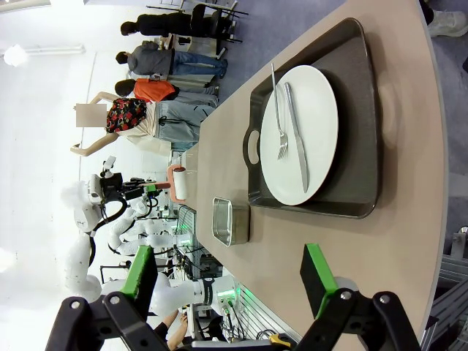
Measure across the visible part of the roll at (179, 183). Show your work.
Real span ≈ 10.4 cm
Edges: (179, 168), (181, 199)
Apparent span = sqrt((181 - 179)^2 + (199 - 168)^2) = 31 px
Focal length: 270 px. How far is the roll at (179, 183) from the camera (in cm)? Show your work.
Depth = focal length * real span / apparent span = 270 * 10.4 / 31 = 90.6 cm
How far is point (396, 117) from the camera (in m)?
0.28
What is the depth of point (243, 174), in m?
0.76
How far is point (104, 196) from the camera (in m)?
0.80
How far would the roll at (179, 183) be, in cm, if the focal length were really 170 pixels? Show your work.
Depth = focal length * real span / apparent span = 170 * 10.4 / 31 = 57.0 cm
